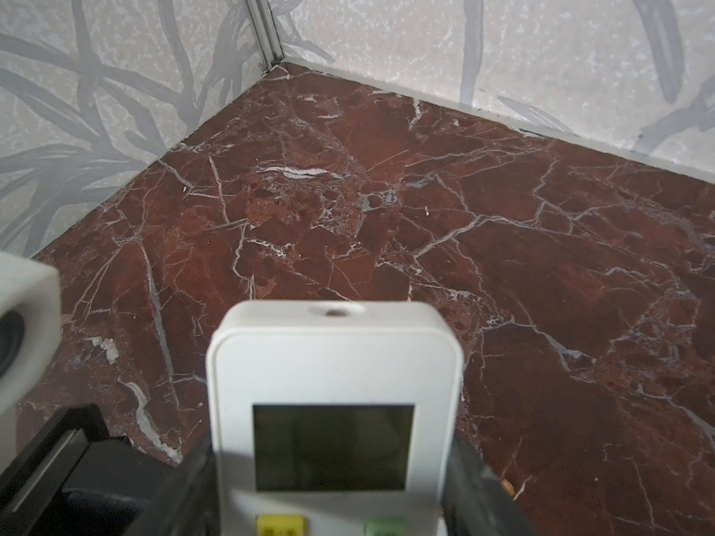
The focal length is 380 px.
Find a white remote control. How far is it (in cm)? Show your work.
Location: (334, 382)
Edge pixels: (212, 433), (452, 433)
Apparent size = 452 − 212 = 240 px
True size ≈ 5.2 cm
Depth = focal length × true size ÷ apparent size = 380 × 5.2 ÷ 240 = 8.2 cm
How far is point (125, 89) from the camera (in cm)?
58.3
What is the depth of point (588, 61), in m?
0.392
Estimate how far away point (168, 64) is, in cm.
61.4
